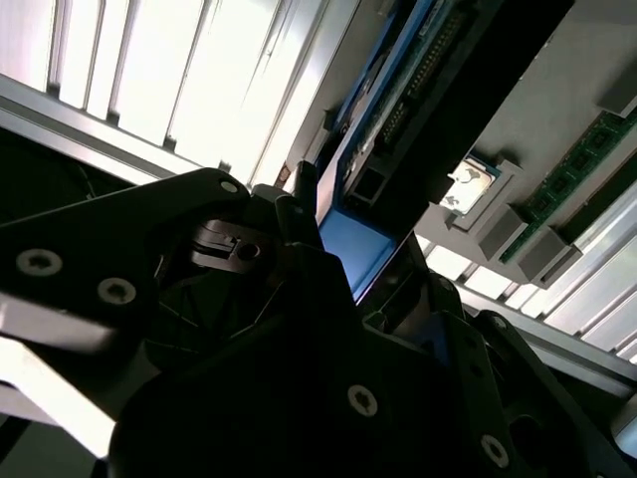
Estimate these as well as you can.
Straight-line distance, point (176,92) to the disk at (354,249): 19.3 centimetres.
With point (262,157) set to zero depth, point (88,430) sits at -20.8 centimetres.
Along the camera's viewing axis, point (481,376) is 8.5 centimetres out.
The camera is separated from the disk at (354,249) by 11.4 centimetres.
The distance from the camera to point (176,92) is 24.9 centimetres.
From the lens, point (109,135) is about 26.5 centimetres away.
